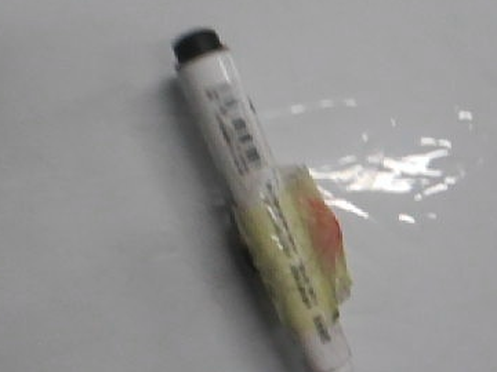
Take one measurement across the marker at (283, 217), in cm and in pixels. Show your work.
Actual size ≈ 10.9 cm
Edge pixels: (195, 31), (351, 359)
Size in the image = √((351 - 195)² + (359 - 31)²) = 363 px
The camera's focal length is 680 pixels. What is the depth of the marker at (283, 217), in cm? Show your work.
Depth = focal length × actual size / size in the image = 680 × 10.9 / 363 = 20.4 cm
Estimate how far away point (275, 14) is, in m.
0.211
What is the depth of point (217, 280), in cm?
21.9
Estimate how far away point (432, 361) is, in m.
0.236
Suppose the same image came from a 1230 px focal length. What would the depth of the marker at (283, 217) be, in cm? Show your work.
Depth = focal length × actual size / size in the image = 1230 × 10.9 / 363 = 36.9 cm
